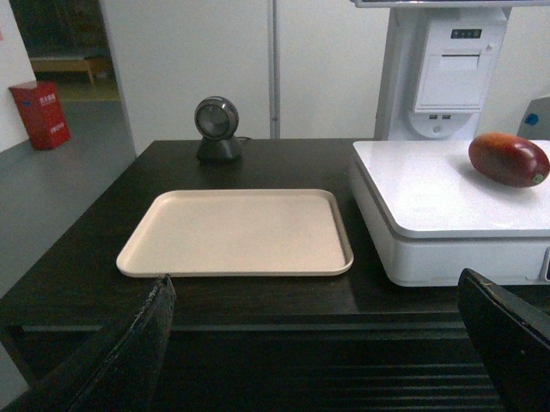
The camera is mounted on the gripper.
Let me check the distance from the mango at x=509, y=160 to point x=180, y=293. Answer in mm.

419 mm

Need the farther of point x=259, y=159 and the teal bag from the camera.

No teal bag visible

